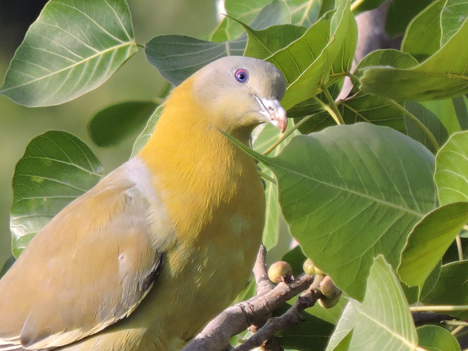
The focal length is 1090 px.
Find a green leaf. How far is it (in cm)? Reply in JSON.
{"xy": [352, 196], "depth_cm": 55.7}
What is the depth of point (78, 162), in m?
0.839
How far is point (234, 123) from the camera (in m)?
0.777
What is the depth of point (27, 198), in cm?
82.9
